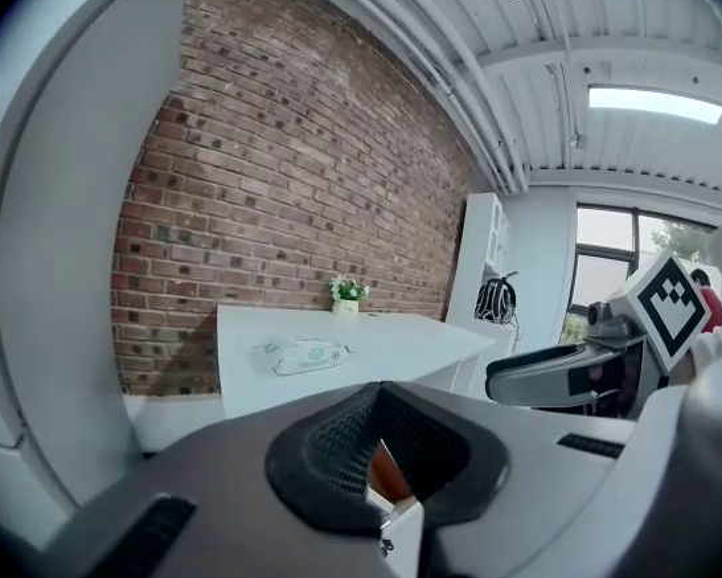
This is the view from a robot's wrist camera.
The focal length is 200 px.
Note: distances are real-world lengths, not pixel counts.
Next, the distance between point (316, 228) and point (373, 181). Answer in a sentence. The actual distance between point (316, 228) and point (373, 181) is close to 0.438 m.
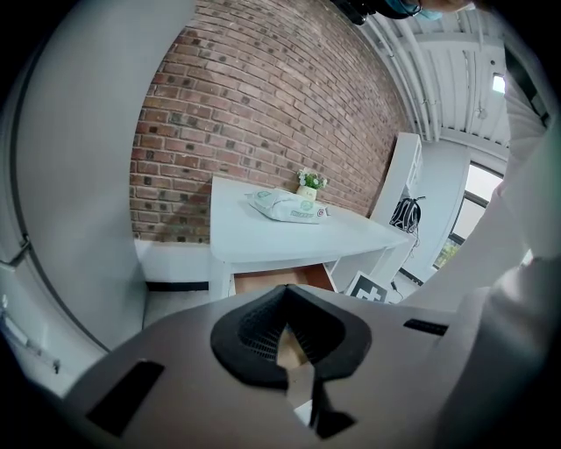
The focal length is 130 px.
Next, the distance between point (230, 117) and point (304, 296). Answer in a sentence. The actual distance between point (230, 117) and point (304, 296) is close to 0.733 m.
